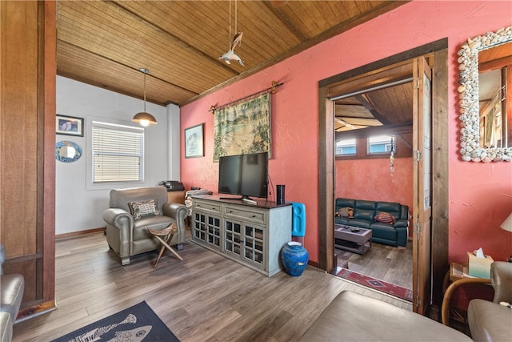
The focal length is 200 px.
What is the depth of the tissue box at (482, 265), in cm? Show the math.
Edge pixels: (485, 255), (484, 279)
True span: about 17.0 cm
Span in the image = sqrt((485 - 484)^2 + (279 - 255)^2) = 24 px
Depth = focal length * true span / span in the image = 200 * 17.0 / 24 = 141.7 cm
